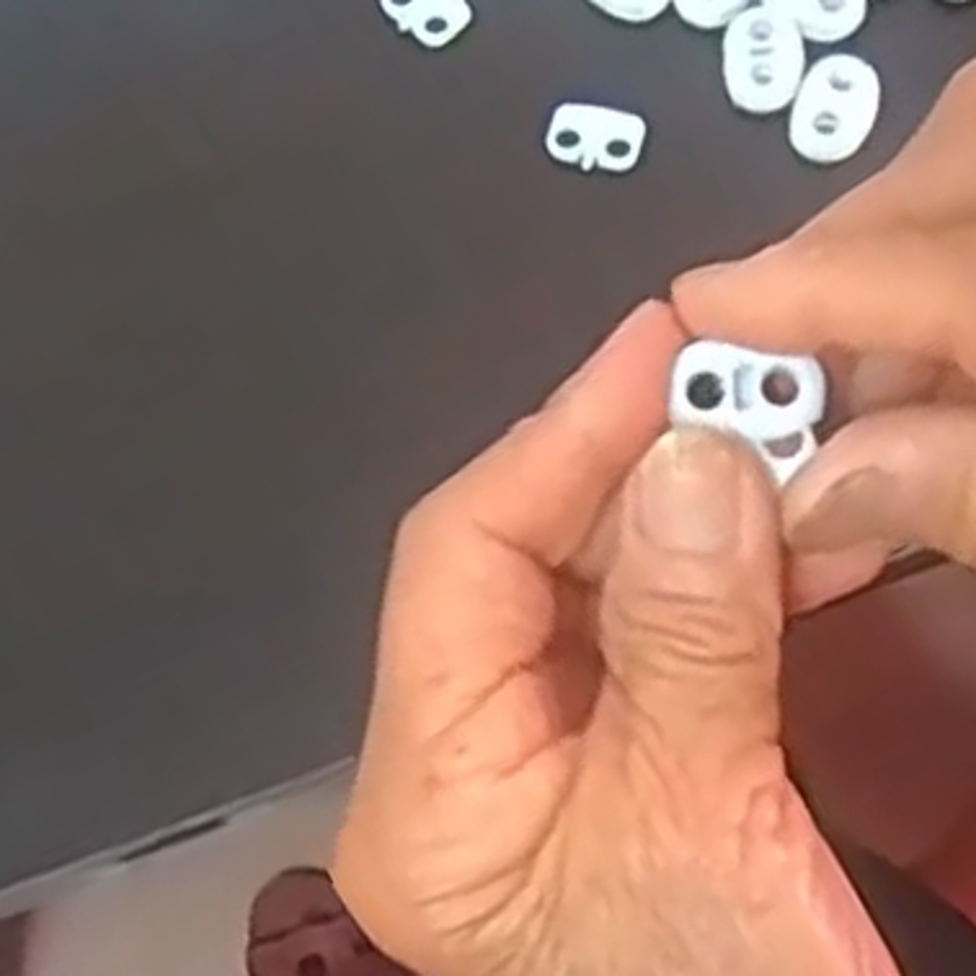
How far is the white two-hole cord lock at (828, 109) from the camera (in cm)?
32.2
